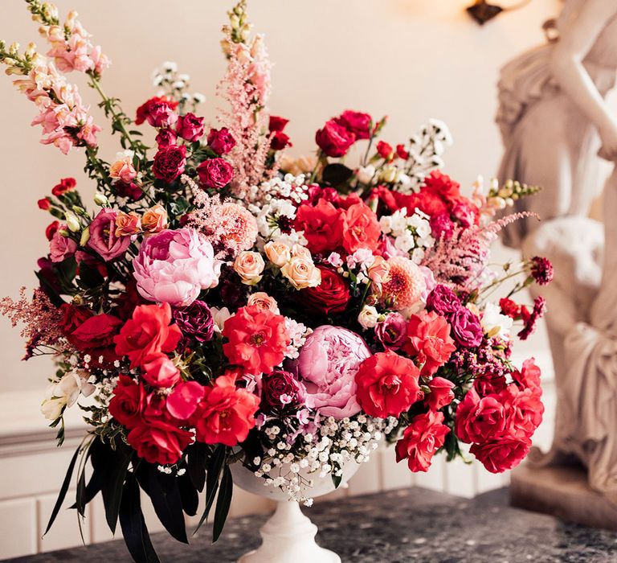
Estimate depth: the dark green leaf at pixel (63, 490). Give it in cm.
131
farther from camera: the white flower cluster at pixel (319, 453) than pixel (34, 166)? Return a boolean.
False
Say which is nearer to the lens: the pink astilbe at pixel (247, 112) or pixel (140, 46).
pink astilbe at pixel (247, 112)
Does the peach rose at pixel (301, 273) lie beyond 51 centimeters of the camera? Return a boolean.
True
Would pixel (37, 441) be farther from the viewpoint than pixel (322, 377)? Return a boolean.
True
